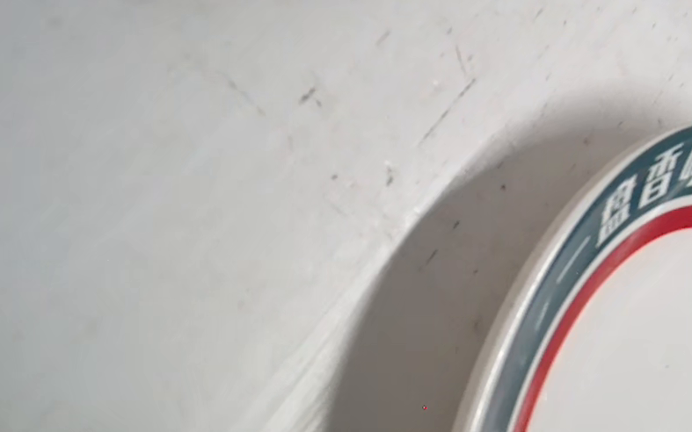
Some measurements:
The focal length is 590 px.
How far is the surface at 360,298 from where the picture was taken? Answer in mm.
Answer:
It's roughly 97 millimeters from the lens.
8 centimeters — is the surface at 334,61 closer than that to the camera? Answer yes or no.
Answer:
No.
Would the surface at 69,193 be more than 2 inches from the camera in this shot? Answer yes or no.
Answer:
Yes.
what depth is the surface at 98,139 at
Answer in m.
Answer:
Close to 0.080 meters.
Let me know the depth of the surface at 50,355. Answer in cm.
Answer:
The depth is 7.7 centimeters.
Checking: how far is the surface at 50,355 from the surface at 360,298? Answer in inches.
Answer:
roughly 1.7 inches
